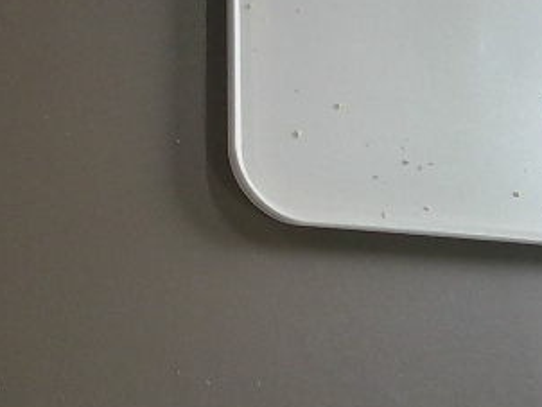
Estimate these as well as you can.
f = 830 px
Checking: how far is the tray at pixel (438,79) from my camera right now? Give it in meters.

0.435

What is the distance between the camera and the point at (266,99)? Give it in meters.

0.387

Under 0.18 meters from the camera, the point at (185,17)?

No.

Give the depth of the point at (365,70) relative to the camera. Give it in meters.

0.416

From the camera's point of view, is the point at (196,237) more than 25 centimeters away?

Yes.

